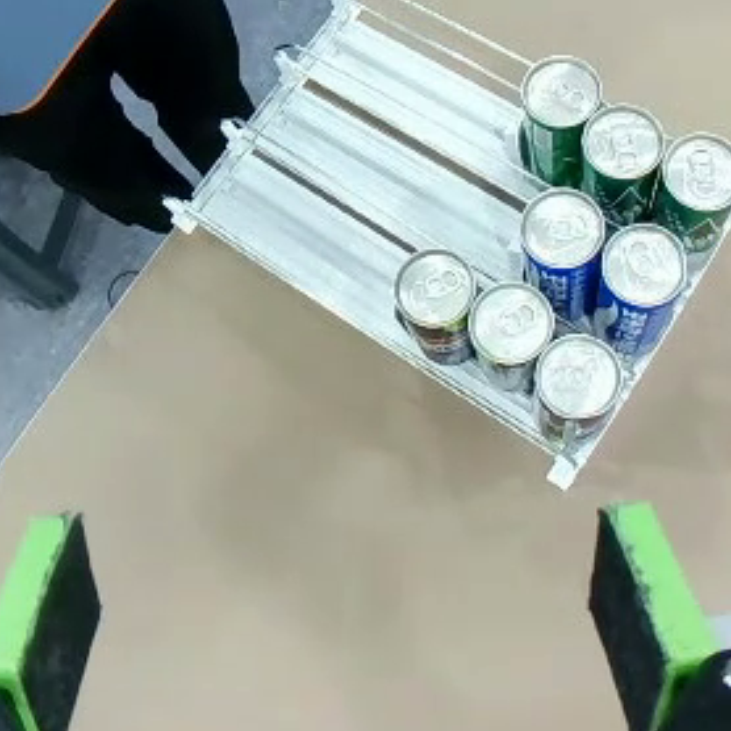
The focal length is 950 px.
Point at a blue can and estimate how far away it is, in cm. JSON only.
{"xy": [561, 219], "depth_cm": 56.1}
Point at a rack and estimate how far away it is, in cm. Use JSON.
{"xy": [379, 148], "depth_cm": 75.3}
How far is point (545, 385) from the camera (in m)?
0.545
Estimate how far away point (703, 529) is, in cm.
61.0
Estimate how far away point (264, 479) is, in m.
0.688
